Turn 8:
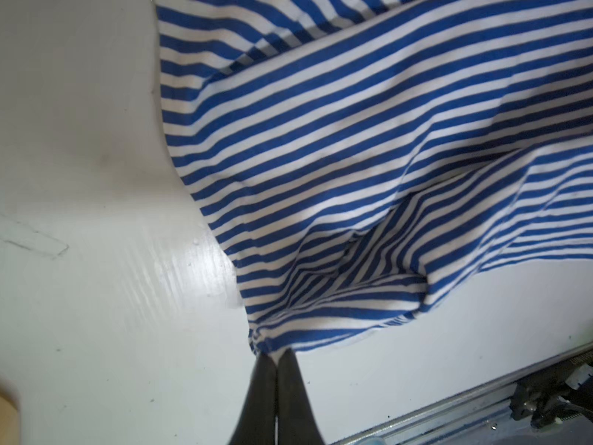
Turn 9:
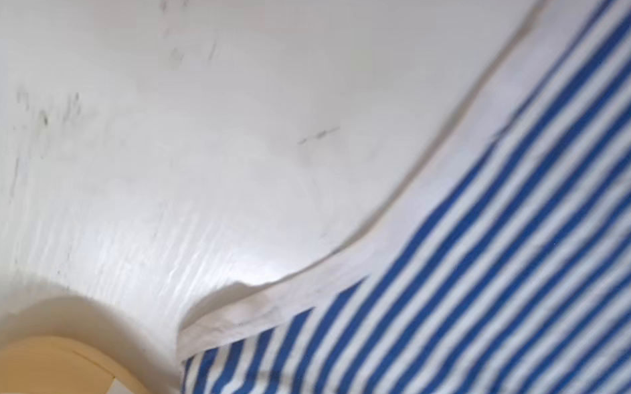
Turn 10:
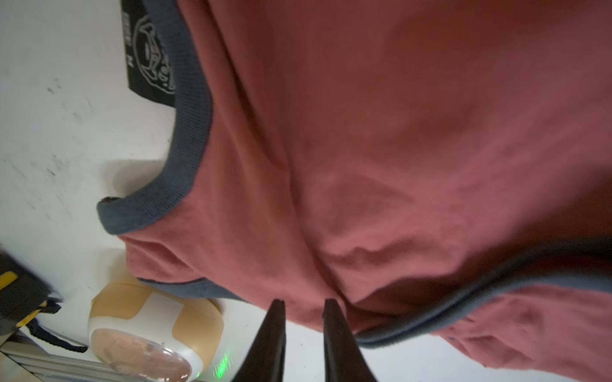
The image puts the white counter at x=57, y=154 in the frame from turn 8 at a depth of 0.11 metres.
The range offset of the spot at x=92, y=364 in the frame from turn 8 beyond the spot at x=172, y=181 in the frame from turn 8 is 0.02 metres.
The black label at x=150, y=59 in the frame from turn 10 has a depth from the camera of 0.09 metres.
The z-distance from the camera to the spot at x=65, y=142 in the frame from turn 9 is 0.15 metres.
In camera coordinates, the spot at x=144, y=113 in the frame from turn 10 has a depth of 0.11 metres.
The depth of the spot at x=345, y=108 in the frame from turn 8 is 0.13 metres.
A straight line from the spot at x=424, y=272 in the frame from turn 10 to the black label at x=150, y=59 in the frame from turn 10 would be 0.16 metres long.
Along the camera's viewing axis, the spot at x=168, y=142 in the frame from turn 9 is 0.15 metres out.
